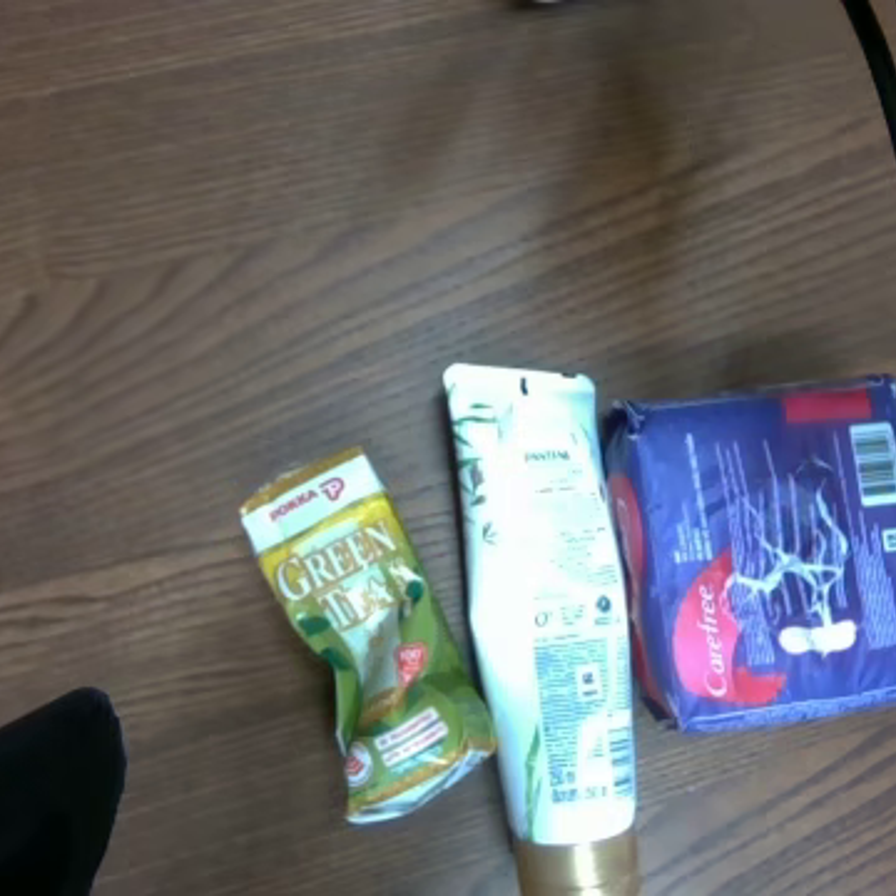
Question: left/right distance from the fingertips to the barcode near <879, 469>
A rough figure will do.
Answer: 14 cm right

Question: Figure out the distance from the fingertips to the purple pack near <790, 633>. A rough figure will do.
Answer: 23 cm

Question: Along the approach direction, how far is the white tube past the fingertips? A rough figure will do.
Answer: 19 cm

Question: Distance from the end of the fingers to the green packet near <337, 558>, please. A rough figure will do.
Answer: 22 cm

